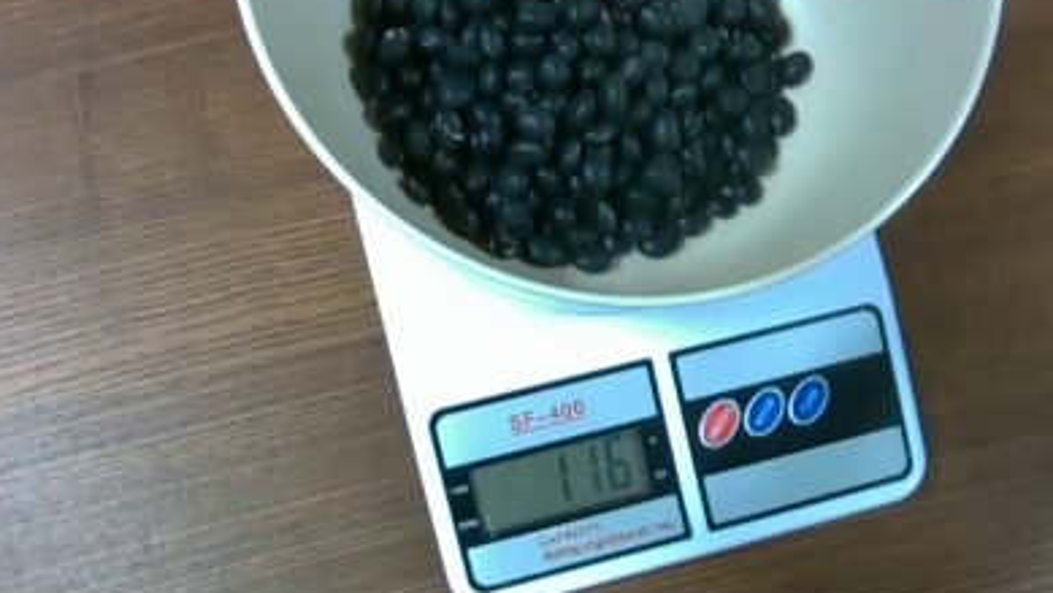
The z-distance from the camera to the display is 10.3 in.
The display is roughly 0.8 in across.
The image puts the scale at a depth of 10.3 in.
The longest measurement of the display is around 2.0 in.
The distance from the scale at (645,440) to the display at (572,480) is 1.0 in.
